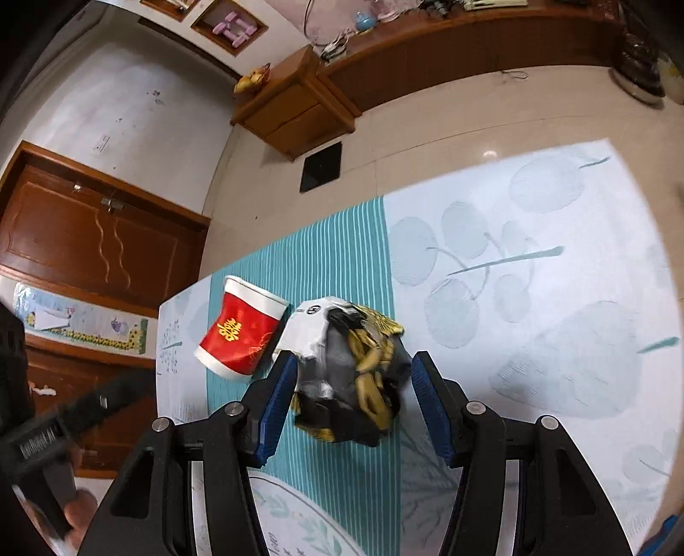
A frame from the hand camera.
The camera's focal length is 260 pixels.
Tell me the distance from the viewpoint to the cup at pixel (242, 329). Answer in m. 0.210 m.
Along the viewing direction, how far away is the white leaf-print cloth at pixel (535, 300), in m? 0.127 m.
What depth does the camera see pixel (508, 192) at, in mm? 146 mm.
